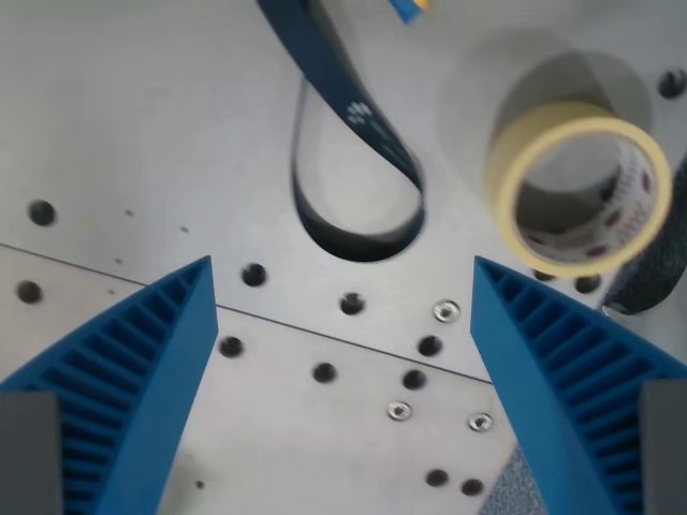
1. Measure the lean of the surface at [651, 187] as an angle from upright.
approximately 7°
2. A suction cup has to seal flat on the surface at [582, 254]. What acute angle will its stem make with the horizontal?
approximately 1°
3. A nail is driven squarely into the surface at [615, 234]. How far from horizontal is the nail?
approximately 0°
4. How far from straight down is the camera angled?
approximately 25°
